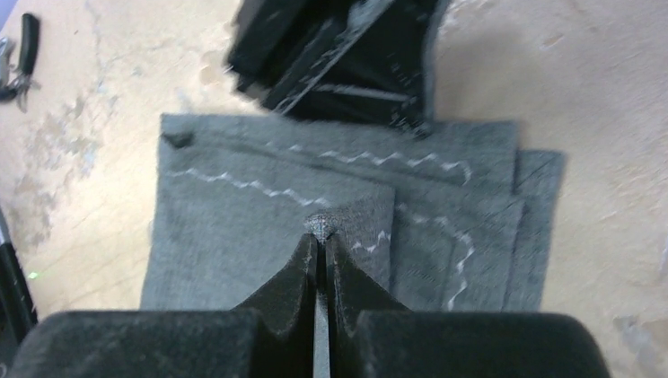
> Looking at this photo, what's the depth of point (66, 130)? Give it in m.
0.360 m
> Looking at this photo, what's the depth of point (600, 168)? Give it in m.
0.172 m
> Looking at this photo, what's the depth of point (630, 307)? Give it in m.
0.163 m
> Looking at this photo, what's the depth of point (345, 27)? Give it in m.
0.112 m
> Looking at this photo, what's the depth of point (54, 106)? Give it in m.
0.372 m
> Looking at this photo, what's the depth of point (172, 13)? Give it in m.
0.303 m
